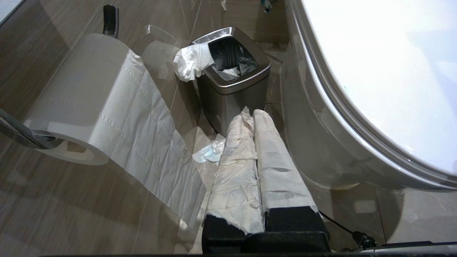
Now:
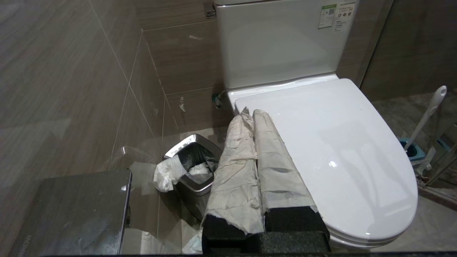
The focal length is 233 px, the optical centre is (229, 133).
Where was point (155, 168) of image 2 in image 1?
[178, 50]
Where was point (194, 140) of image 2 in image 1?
[230, 33]
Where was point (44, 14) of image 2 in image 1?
out of view
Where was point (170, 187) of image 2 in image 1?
[192, 77]
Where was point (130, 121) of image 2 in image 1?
out of view
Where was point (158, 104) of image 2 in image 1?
out of view
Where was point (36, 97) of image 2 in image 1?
out of view
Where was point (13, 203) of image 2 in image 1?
out of view
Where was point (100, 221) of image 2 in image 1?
out of view
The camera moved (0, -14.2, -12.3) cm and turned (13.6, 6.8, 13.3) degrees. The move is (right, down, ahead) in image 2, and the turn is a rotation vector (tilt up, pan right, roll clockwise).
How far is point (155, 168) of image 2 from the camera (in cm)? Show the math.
In image 1: (178, 50)
Lens distortion: small
Corrected for the turn = (178, 50) rotated by (-13.6, -6.8, -13.3) degrees = (140, 123)
Shift in y = 123 - 168 = -45 px
Pixels from centre = 123 - 133 = -10 px
Depth = (focal length * move down - pixels from centre * move ahead) / shift = (233 * (-14.2) - (-10) * (-12.3)) / (-45) = (-3308.6 - 123) / (-45) = -3431.6 / (-45) = 76.3 cm
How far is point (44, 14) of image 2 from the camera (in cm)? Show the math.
In image 1: out of view, so can't triangulate
Depth ~ 32.2 cm
